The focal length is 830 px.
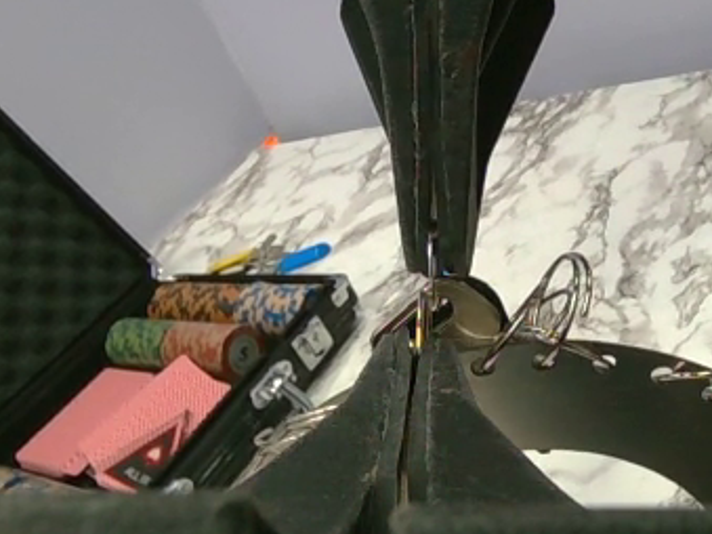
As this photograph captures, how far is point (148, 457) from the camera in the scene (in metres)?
0.525

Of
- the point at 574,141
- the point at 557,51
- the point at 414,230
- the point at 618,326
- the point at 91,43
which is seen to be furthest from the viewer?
the point at 91,43

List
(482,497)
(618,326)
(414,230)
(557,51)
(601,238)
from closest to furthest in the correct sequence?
1. (482,497)
2. (414,230)
3. (618,326)
4. (601,238)
5. (557,51)

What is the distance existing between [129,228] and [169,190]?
0.223 feet

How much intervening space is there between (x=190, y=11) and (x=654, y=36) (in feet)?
1.727

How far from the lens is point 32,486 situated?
0.510 metres

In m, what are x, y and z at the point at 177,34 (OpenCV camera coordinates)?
(-0.199, -0.262, 0.953)

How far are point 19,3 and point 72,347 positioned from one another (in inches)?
13.98

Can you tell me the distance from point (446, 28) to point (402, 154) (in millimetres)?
24

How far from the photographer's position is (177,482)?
1.544ft

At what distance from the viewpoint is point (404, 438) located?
9.8cm

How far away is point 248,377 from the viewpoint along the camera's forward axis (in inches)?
20.45

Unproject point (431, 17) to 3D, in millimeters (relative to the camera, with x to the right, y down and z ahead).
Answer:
(14, -44, 145)

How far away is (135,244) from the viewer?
71.4 cm

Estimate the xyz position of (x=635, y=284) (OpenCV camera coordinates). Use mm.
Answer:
(171, 11, 488)

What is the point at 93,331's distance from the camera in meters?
0.677

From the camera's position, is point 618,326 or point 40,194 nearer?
point 618,326

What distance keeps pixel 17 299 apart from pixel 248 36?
450mm

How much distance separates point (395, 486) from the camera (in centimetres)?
8.4

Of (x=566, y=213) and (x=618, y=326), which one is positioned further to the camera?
(x=566, y=213)

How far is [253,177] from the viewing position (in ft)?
3.080

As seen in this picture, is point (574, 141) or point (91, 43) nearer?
point (574, 141)
